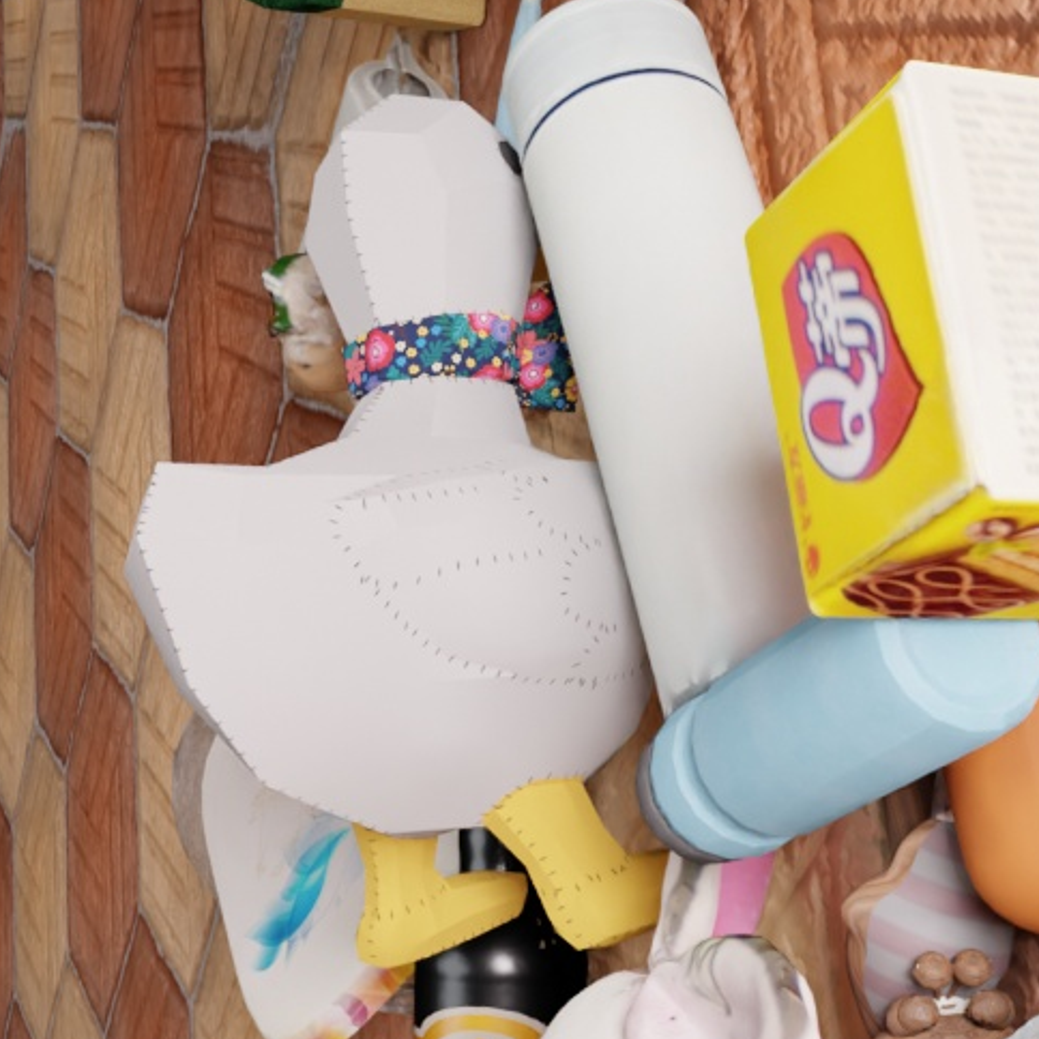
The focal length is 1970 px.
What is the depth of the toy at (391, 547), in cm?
59.5
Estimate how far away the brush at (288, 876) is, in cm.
90.3
